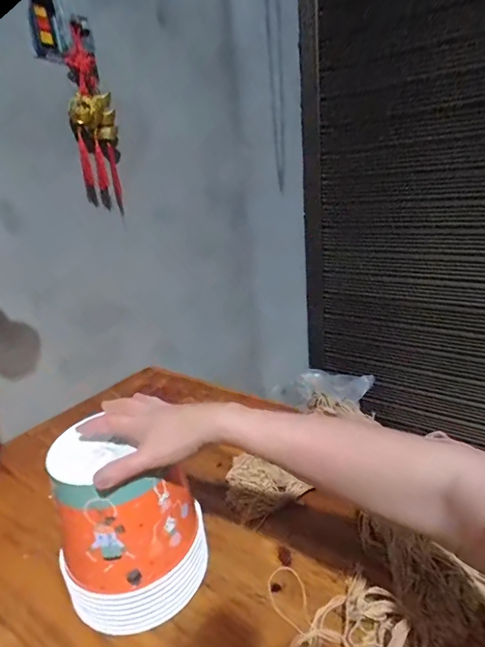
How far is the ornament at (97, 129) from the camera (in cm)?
83.9
